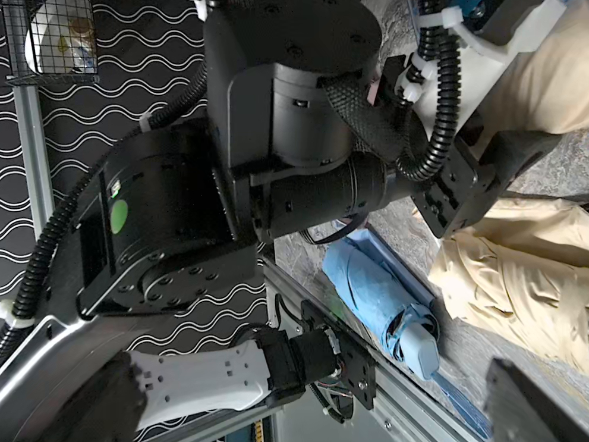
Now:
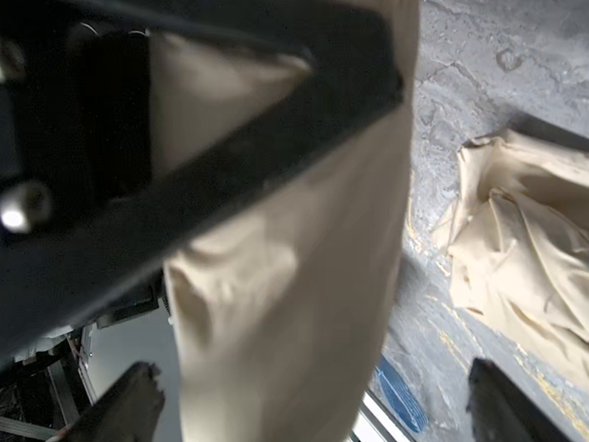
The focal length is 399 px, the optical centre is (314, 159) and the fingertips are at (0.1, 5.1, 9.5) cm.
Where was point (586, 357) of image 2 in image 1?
[506, 320]
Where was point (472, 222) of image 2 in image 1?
[436, 259]
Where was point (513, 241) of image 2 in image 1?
[450, 262]
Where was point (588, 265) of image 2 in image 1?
[487, 264]
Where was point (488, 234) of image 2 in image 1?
[441, 263]
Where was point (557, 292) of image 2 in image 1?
[478, 286]
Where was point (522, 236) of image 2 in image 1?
[455, 258]
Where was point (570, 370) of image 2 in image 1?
[507, 334]
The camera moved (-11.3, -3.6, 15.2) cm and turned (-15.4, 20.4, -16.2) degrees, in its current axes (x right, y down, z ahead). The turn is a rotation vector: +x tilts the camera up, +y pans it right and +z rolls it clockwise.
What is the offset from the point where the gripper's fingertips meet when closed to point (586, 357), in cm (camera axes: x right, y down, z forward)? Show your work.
Match in image 1: (506, 320)
Lens distortion: small
With the camera's turn undone = (506, 320) rotated by (15.4, -20.4, 16.2) degrees = (315, 219)
Shift in x = 315 − 586 = -271 px
Pixels from centre = 315 − 314 = 1 px
Depth = (focal length × move right − pixels from centre × move ahead) / shift = (399 × (-11.3) − 1 × 15.2) / (-271) = (-4508.7 − 15.2) / (-271) = -4523.9 / (-271) = 16.7 cm
Right of the camera ≈ 11.4 cm
Down from the camera ≈ 7.7 cm
Offset = (right, down, depth) − fingertips = (11.4, 7.7, 16.7) − (0.1, 5.1, 9.5) = (11.3, 2.6, 7.2) cm
Between the fingers? no
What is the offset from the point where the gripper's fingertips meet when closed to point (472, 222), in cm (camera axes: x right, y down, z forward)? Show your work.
Match in image 1: (436, 259)
Lens distortion: small
With the camera's turn undone = (436, 259) rotated by (15.4, -20.4, 16.2) degrees = (274, 157)
Shift in x = 274 − 472 = -198 px
Pixels from centre = 274 − 314 = -40 px
Depth = (focal length × move right − pixels from centre × move ahead) / shift = (399 × (-11.3) − (-40) × 15.2) / (-198) = (-4508.7 − (-608)) / (-198) = -3900.7 / (-198) = 19.7 cm
Right of the camera ≈ 7.8 cm
Down from the camera ≈ 2.9 cm
Offset = (right, down, depth) − fingertips = (7.8, 2.9, 19.7) − (0.1, 5.1, 9.5) = (7.7, -2.2, 10.2) cm
Between the fingers? no
